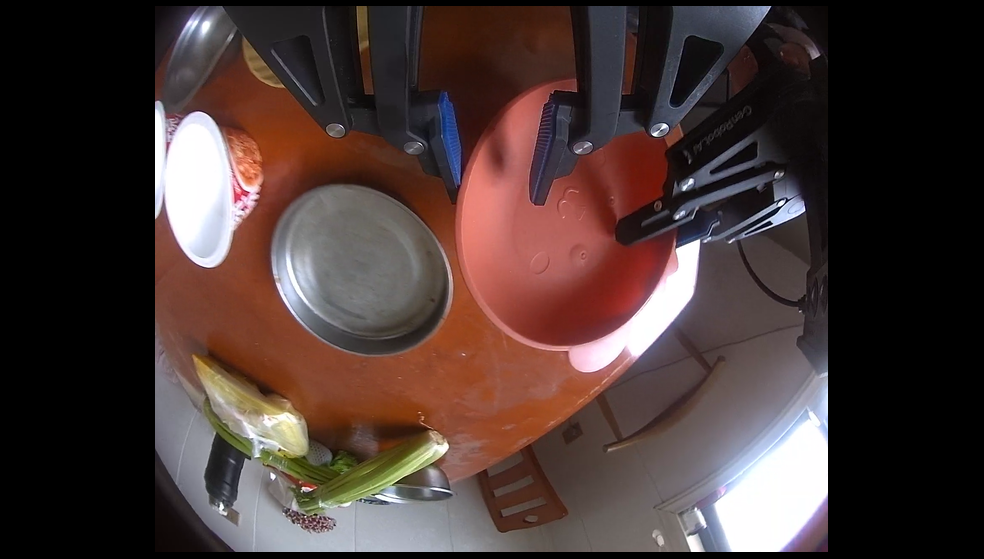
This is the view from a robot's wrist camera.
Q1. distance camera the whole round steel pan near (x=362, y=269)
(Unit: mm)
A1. Roughly 174 millimeters.

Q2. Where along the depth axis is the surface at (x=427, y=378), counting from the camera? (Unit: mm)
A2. That's 241 millimeters.

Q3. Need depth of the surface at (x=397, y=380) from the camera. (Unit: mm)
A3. That's 238 millimeters.

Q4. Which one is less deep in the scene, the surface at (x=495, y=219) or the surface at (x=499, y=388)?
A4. The surface at (x=495, y=219) is nearer the lens.

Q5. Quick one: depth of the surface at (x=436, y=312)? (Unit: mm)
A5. 188 millimeters.

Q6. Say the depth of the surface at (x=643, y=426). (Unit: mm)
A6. The depth is 656 millimeters.

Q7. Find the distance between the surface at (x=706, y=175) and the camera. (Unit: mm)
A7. It's about 73 millimeters away.

